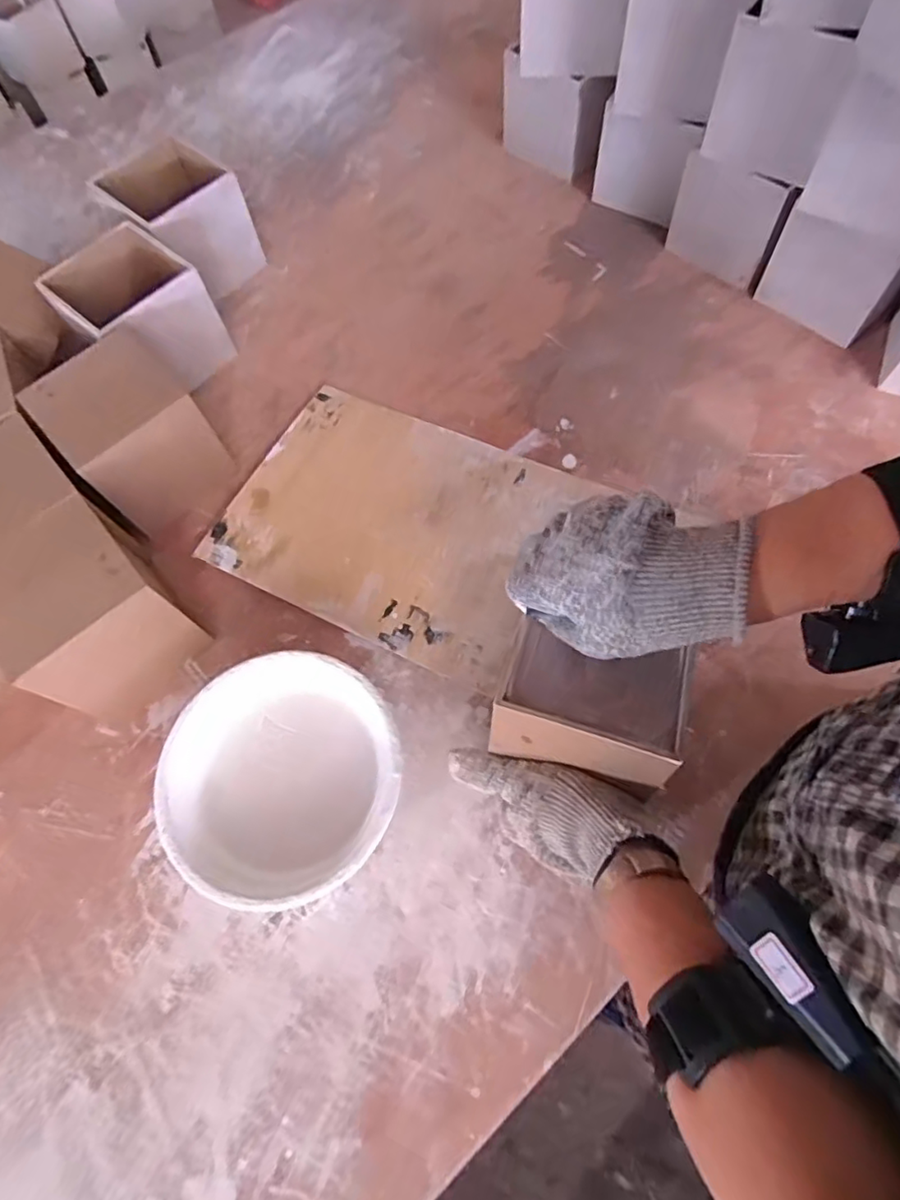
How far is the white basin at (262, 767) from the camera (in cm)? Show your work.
Edges: (277, 652), (277, 913)
Actual size ~ 19.6 cm
Size in pixels = 913 - 652 = 261 px
Focal length ~ 590 px
Distance = focal length * actual size / size in pixels = 590 * 19.6 / 261 = 44.3 cm
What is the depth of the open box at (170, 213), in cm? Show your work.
Edges: (132, 157), (260, 271)
Actual size ~ 19.0 cm
Size in pixels = sqrt((260 - 132)**2 + (271 - 157)**2) = 171 px
Distance = focal length * actual size / size in pixels = 590 * 19.0 / 171 = 65.6 cm
